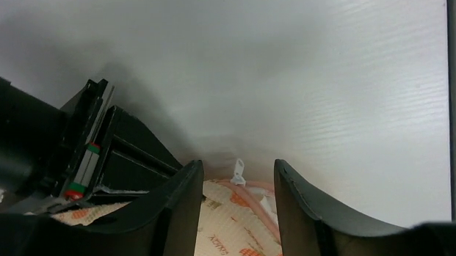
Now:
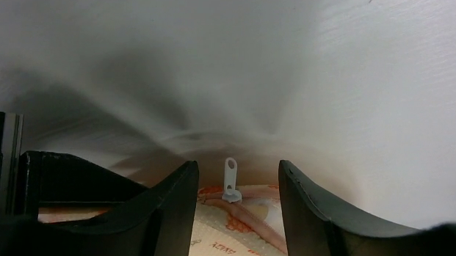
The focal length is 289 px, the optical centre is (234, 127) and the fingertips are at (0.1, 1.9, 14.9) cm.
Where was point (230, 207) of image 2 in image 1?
[235, 188]
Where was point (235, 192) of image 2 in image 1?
[241, 178]
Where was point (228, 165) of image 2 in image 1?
[238, 162]
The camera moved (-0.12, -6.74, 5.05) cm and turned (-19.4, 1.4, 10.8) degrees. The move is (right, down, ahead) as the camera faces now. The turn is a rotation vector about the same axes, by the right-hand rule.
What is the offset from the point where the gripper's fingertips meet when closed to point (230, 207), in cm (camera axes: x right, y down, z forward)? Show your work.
Same point in image 1: (235, 188)
Lens distortion: small
Without the rotation = (235, 188) rotated by (19.4, -1.4, -10.8) degrees = (230, 89)
Disparity in y = 89 - 207 = -118 px
Pixels from centre = 89 - 127 = -38 px
Depth = (focal length × move down - pixels from centre × move ahead) / disparity = (289 × (-6.74) - (-38) × 5.05) / (-118) = (-1947.86 - (-191.9)) / (-118) = -1755.96 / (-118) = 14.9 cm
Right of the camera = (x - centre x) × depth / focal length = (230 - 234) × 14.9 / 289 = -0.2 cm
Down from the camera = (y - centre y) × depth / focal length = (207 - 127) × 14.9 / 289 = 4.1 cm
From the fingertips = (right, down, depth) - fingertips = (-0.2, 4.1, 14.9) - (0.1, 1.9, 14.9) = (-0.3, 2.2, 0.0) cm
If I closed now, would that point be between the fingertips? maybe
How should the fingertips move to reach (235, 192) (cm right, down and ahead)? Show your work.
Same point in image 1: (241, 178)
Lens distortion: small
Without the rotation = (241, 178) rotated by (19.4, -1.4, -10.8) degrees = (234, 78)
Disparity in y = 78 - 192 = -114 px
Pixels from centre = 78 - 127 = -49 px
Depth = (focal length × move down - pixels from centre × move ahead) / disparity = (289 × (-6.74) - (-49) × 5.05) / (-114) = (-1947.86 - (-247.45)) / (-114) = -1700.41 / (-114) = 14.9 cm
Right of the camera = (x - centre x) × depth / focal length = (235 - 234) × 14.9 / 289 = 0.1 cm
Down from the camera = (y - centre y) × depth / focal length = (192 - 127) × 14.9 / 289 = 3.4 cm
From the fingertips = (right, down, depth) - fingertips = (0.1, 3.4, 14.9) - (0.1, 1.9, 14.9) = (0.0, 1.5, 0.0) cm
If I closed now, would that point be between the fingertips? yes
